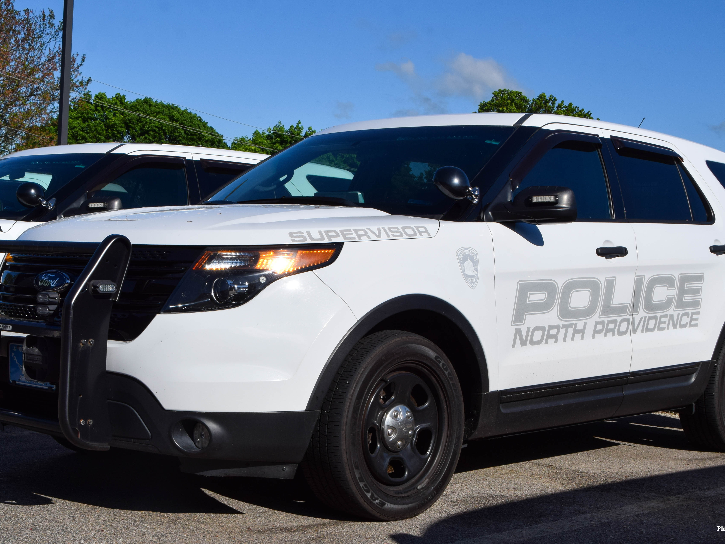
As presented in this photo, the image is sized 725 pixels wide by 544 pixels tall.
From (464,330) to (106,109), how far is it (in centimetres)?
6506

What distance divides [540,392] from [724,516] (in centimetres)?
98

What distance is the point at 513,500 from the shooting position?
442cm

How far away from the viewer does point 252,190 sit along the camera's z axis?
16.6ft

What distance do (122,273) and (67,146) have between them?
460 centimetres

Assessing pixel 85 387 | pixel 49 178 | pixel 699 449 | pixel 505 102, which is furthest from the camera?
pixel 505 102

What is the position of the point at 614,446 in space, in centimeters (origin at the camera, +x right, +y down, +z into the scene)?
(165, 114, 614)

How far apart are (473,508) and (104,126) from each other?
63.6 meters

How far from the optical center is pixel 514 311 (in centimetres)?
437

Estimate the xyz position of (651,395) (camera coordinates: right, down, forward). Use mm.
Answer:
(1597, 684, 5185)

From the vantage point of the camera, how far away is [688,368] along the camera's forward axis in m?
5.44

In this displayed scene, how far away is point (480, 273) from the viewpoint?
421cm

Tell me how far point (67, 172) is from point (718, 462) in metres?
5.03

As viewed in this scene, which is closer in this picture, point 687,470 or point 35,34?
point 687,470

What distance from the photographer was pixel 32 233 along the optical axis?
4160 mm

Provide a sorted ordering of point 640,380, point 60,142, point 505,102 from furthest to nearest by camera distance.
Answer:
point 505,102 > point 60,142 > point 640,380

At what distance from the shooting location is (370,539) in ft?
12.1

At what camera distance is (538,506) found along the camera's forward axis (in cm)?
432

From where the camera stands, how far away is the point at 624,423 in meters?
7.26

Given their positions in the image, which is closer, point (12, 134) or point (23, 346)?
point (23, 346)

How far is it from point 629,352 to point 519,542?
1.65 metres

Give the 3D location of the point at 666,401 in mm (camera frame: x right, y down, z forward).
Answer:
(1730, 734, 5329)
